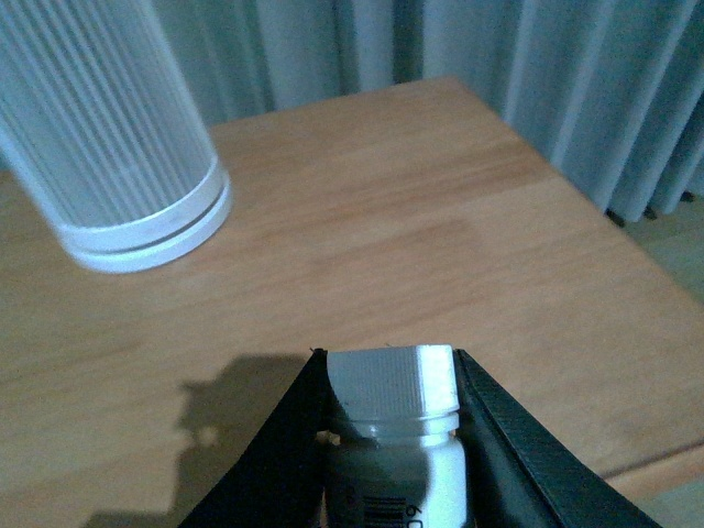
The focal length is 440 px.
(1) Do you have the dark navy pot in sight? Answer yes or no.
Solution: No
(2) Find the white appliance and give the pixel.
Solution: (x=111, y=142)
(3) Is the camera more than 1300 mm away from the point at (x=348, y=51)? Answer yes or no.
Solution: No
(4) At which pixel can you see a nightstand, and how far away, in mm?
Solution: (x=385, y=219), 305 mm
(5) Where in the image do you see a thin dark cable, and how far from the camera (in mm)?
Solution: I can't find the thin dark cable in this picture.
